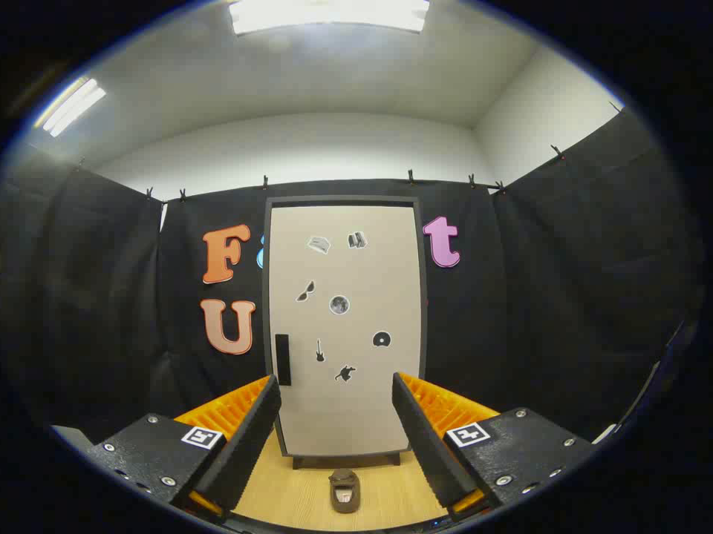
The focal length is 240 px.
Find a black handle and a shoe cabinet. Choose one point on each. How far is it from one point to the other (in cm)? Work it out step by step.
Black handle: pixel (282, 360), depth ≈ 48.4 cm
Shoe cabinet: pixel (344, 326), depth ≈ 51.0 cm
Difference across the image ≈ 15.5 cm
Depth difference = 51.0 - 48.4 = 2.6 cm
Straight-line distance = sqrt(difference across the image^2 + depth difference^2) = sqrt(15.5^2 + 2.6^2) = 15.7 cm
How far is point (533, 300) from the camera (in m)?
0.88
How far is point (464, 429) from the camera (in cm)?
7.2
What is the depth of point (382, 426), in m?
0.48
